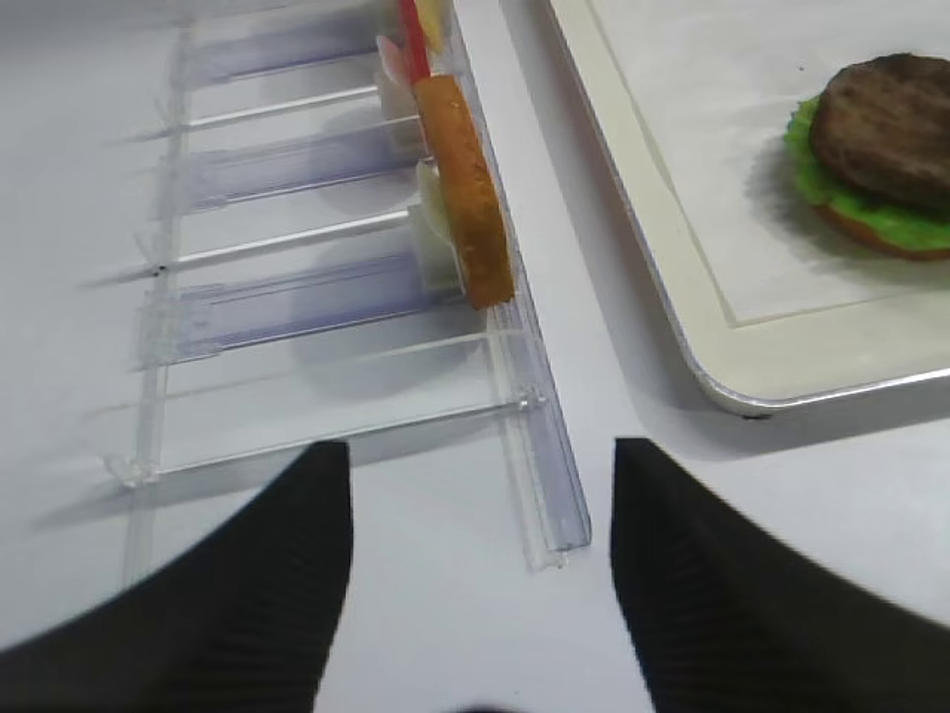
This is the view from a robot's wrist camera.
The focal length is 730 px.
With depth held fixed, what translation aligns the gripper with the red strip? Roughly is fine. Left by 0.03 m, up by 0.06 m
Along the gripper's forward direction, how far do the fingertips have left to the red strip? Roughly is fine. 0.30 m
